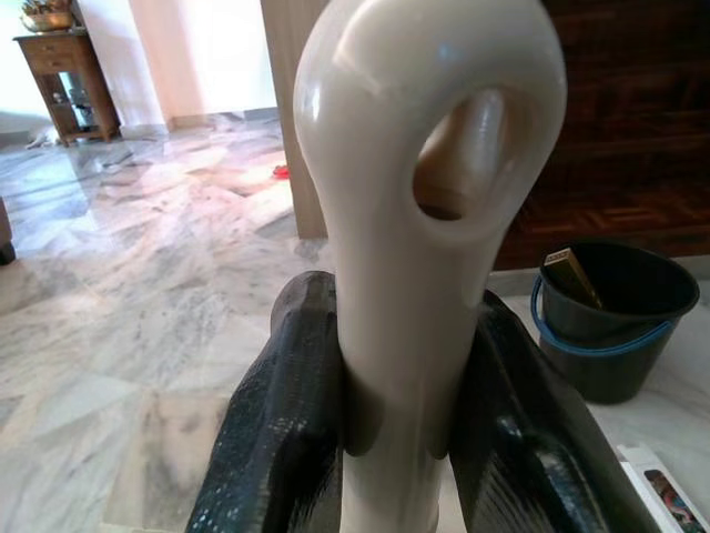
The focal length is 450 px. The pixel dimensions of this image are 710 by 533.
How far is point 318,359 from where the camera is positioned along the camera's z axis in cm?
6.2

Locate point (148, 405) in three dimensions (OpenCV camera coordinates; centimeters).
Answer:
(-47.8, 32.5, 102.4)

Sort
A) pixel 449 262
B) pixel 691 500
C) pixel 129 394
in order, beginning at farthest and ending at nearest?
pixel 129 394
pixel 691 500
pixel 449 262

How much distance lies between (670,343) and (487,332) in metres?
1.220

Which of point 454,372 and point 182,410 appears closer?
point 454,372

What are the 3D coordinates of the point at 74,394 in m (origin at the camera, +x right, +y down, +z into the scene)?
(-0.673, 0.313, 1.068)

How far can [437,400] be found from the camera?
0.068 meters

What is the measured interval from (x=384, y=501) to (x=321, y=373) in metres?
0.040

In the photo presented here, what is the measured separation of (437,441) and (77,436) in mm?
1139

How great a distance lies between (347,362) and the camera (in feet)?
0.218

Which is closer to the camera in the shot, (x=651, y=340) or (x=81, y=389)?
(x=651, y=340)

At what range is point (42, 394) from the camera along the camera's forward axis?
42.43 inches

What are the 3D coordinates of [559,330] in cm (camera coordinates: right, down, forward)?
(39.7, 13.2, 88.1)

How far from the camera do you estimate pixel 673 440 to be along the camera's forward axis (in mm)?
840

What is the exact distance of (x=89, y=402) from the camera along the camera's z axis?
1044 mm

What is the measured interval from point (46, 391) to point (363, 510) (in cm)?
128.1

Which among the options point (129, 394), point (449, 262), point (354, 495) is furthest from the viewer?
point (129, 394)

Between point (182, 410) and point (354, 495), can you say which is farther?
point (182, 410)

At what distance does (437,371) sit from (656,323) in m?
0.886

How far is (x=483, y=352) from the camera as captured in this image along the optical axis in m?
0.068

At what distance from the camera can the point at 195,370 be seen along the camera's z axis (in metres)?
1.107

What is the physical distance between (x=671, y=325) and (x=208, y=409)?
939 mm

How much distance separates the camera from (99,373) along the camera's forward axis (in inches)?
44.22
